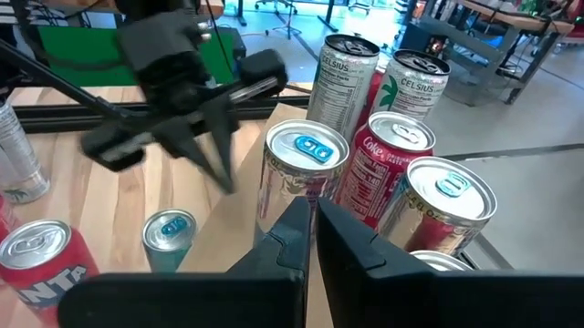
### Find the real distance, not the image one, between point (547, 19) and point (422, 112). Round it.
Close to 3.3 m.

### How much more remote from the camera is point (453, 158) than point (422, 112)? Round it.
That's about 1.9 m.

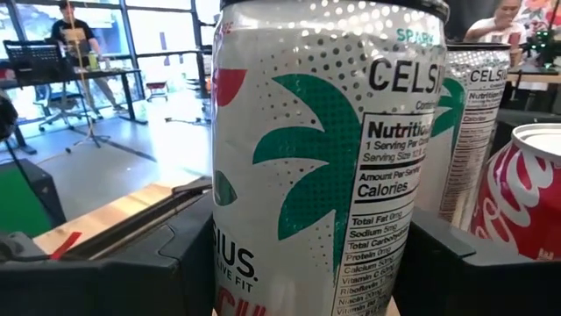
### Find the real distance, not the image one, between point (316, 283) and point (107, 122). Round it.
Close to 5.0 m.

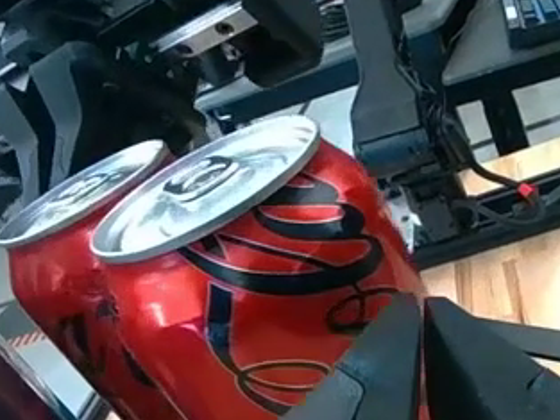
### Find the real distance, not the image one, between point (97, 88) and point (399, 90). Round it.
Close to 0.3 m.

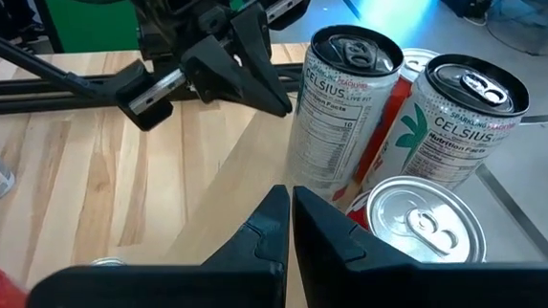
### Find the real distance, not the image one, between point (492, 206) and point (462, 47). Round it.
Close to 1.7 m.

